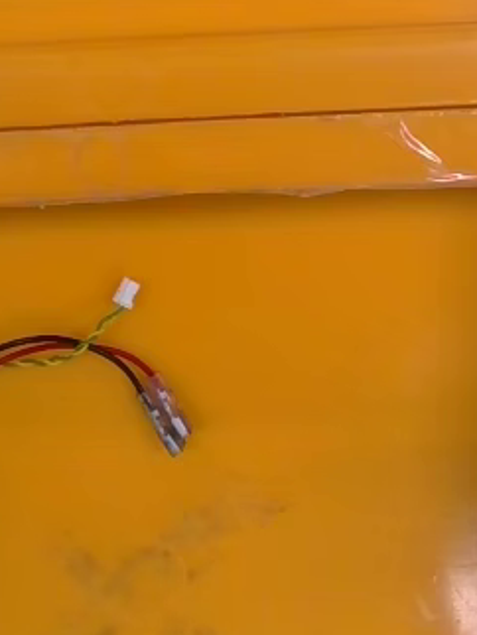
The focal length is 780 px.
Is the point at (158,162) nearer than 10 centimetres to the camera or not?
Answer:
Nope
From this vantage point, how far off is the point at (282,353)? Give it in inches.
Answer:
9.7 inches
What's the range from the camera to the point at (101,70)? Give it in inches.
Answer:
6.1 inches
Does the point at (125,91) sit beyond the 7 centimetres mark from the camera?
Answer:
Yep
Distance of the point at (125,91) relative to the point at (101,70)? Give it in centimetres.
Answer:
0.6 centimetres
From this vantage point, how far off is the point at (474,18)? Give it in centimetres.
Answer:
22.5 centimetres
